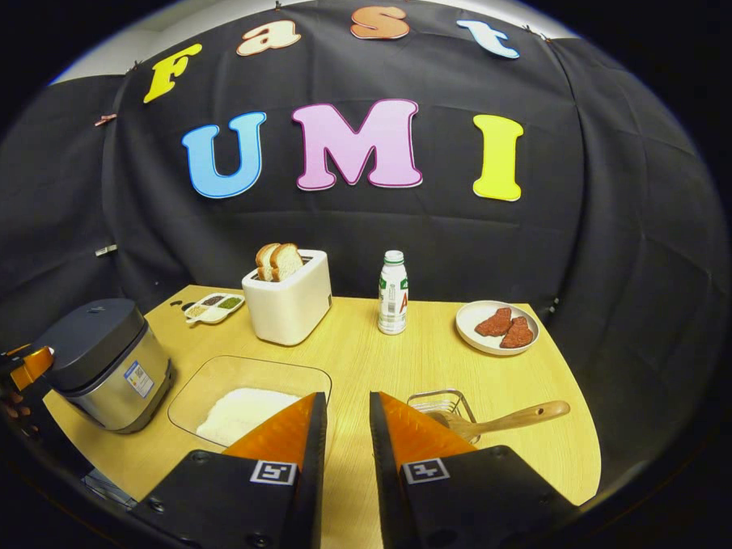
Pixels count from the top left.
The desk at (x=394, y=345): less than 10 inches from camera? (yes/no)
No
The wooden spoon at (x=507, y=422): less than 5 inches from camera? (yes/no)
No
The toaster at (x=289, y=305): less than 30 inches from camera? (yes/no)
Yes
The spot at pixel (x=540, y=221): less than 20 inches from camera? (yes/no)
No
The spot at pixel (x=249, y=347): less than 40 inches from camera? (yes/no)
Yes
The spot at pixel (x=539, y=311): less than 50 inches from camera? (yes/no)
Yes
